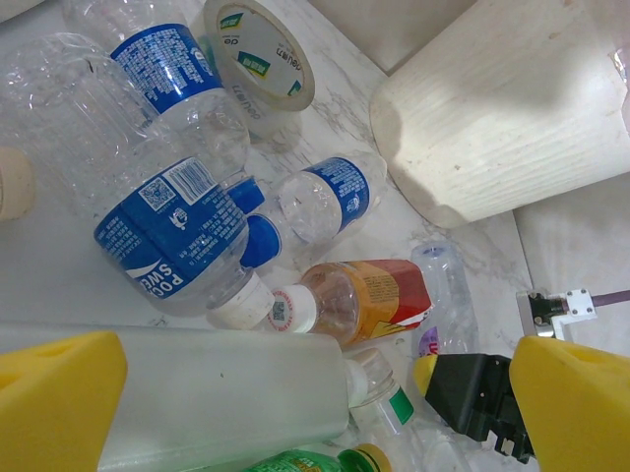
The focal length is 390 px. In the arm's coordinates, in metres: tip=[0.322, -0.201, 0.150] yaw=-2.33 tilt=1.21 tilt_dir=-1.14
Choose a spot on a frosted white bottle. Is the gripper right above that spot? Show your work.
Frosted white bottle: at (217, 393)
Spot straight below the gripper: (168, 388)
Gap right in the picture ≈ 0.021 m
Gap up in the picture ≈ 0.001 m
Picture right, in the arm's axes = (cos(yaw), sin(yaw)) = (cos(-2.33), sin(-2.33)) = (-0.688, -0.725)
Picture up, in the arm's axes = (-sin(yaw), cos(yaw)) = (0.725, -0.688)
Move = gap right · picture right + gap up · picture up = 0.021 · (-0.688, -0.725) + 0.001 · (0.725, -0.688) = (-0.014, -0.016) m
Goal = tip + move = (0.322, -0.201) + (-0.014, -0.016) = (0.308, -0.217) m
Length of the move = √((-0.014)² + (-0.016)²) = 0.021 m
Lined up (within 0.02 m)? 0.021 ≥ 0.02, so no
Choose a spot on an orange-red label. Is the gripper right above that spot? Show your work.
Orange-red label: at (379, 295)
Spot straight below the gripper: (168, 388)
Gap right in the picture ≈ 0.132 m
Gap up in the picture ≈ 0.074 m
Picture right, in the arm's axes = (cos(yaw), sin(yaw)) = (cos(-2.33), sin(-2.33)) = (-0.688, -0.725)
Picture up, in the arm's axes = (-sin(yaw), cos(yaw)) = (0.725, -0.688)
Move = gap right · picture right + gap up · picture up = 0.132 · (-0.688, -0.725) + 0.074 · (0.725, -0.688) = (-0.037, -0.147) m
Goal = tip + move = (0.322, -0.201) + (-0.037, -0.147) = (0.285, -0.348) m
Length of the move = √((-0.037)² + (-0.147)²) = 0.152 m
Lined up (within 0.02 m)? 0.152 ≥ 0.02, so no
